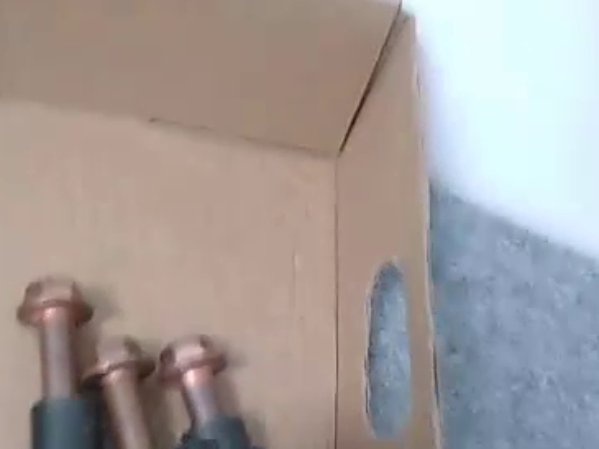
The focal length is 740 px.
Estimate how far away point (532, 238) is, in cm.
27.0
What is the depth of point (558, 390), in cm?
24.5
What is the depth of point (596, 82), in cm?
23.0
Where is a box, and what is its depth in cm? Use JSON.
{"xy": [173, 130], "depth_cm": 24.9}
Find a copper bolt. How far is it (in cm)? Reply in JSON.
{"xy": [53, 308], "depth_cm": 19.9}
